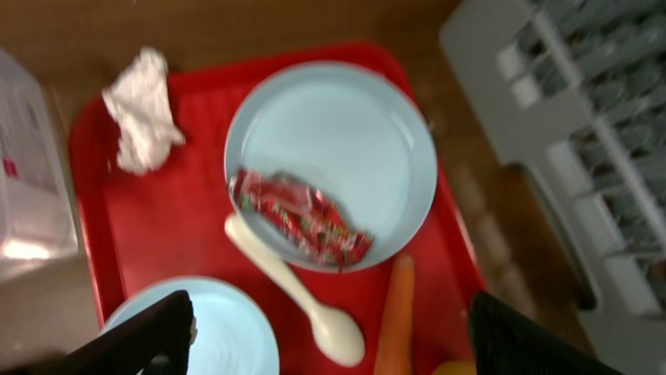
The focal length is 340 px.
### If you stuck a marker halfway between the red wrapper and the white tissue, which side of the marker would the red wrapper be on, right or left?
right

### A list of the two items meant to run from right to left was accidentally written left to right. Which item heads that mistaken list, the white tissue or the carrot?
the white tissue

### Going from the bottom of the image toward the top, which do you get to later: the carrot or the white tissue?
the white tissue

